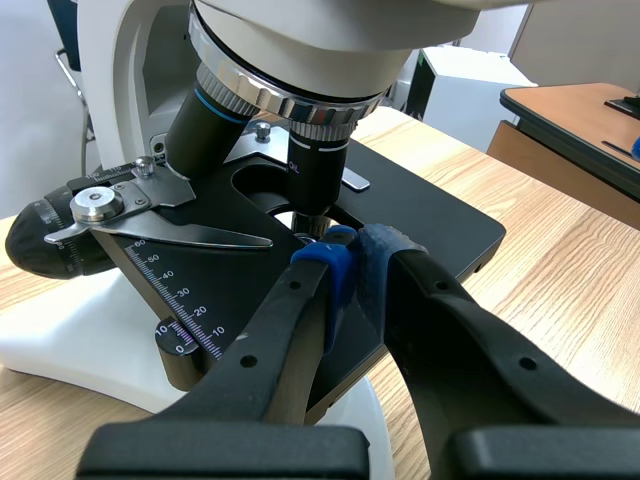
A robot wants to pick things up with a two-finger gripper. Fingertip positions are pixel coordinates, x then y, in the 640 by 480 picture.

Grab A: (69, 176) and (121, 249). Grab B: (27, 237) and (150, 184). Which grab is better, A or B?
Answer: A

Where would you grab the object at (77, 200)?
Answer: [[63, 238], [124, 186]]

